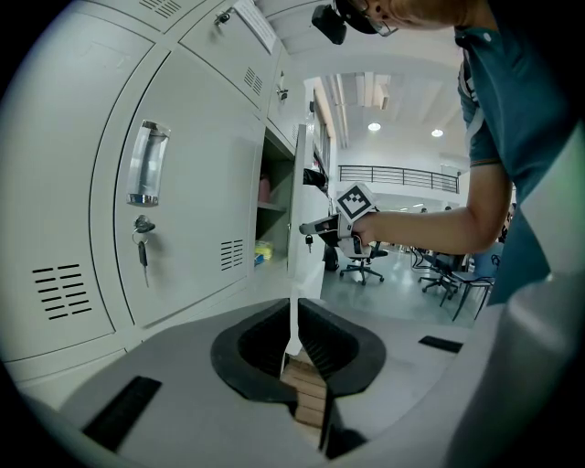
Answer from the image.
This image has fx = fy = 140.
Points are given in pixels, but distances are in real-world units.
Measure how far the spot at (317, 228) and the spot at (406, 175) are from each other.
Around 290.8 inches, point to point.

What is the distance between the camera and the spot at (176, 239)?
Roughly 6.8 inches.

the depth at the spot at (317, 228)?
13.4 inches from the camera.

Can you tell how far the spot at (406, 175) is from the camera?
About 195.8 inches from the camera.

